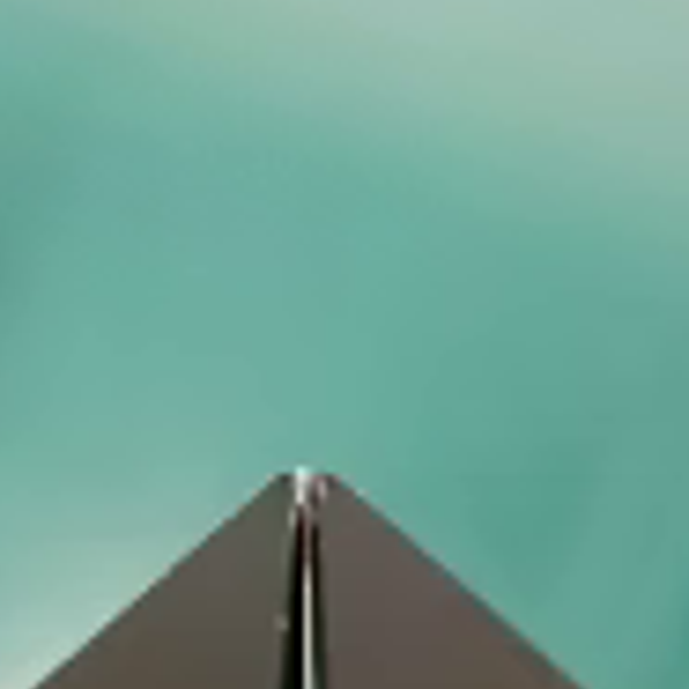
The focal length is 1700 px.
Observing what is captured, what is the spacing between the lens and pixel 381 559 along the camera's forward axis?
14.6 centimetres

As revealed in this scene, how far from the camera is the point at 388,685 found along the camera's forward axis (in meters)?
0.123

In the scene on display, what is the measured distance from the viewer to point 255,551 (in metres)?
0.148

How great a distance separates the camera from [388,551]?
144 millimetres
